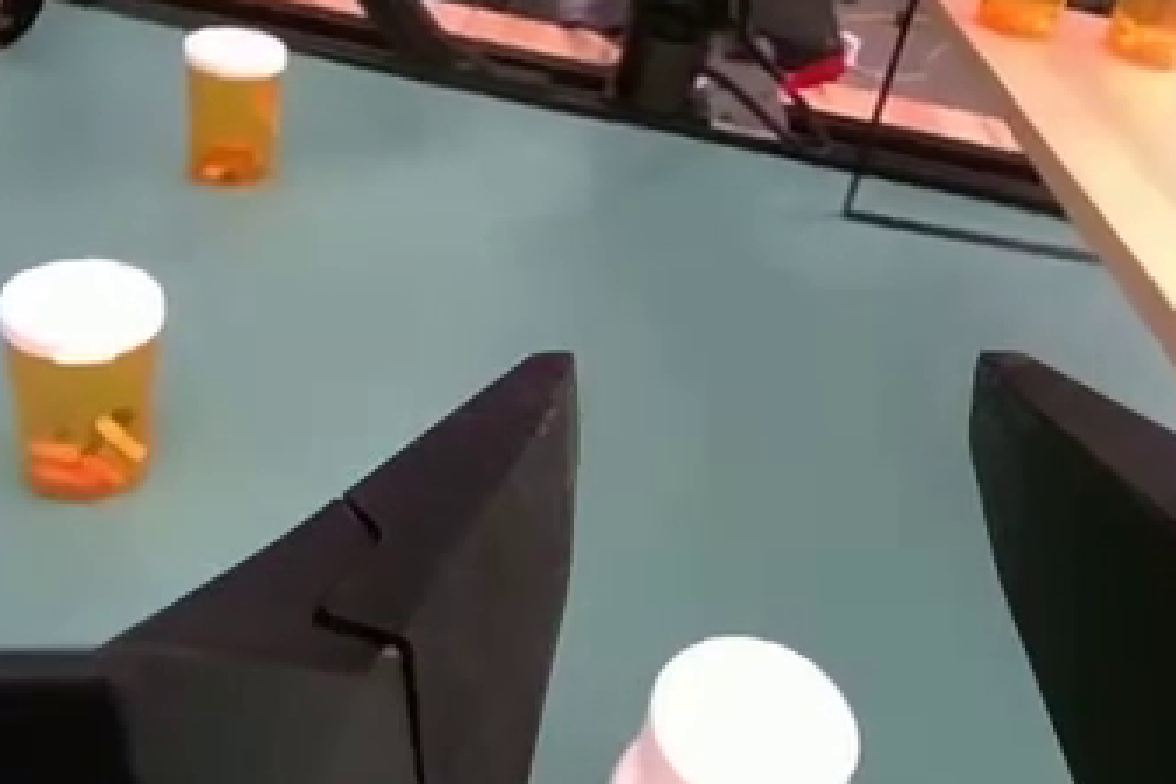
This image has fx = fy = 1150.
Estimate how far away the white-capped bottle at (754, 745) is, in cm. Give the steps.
True size ≈ 4.9 cm
Endpoints: (628, 745), (859, 745)
Apparent size = 859 - 628 = 231 px
Depth = focal length × true size / apparent size = 1150 × 4.9 / 231 = 24.4 cm
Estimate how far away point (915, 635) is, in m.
0.396
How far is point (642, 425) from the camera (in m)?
0.468
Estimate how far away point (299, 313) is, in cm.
48.2
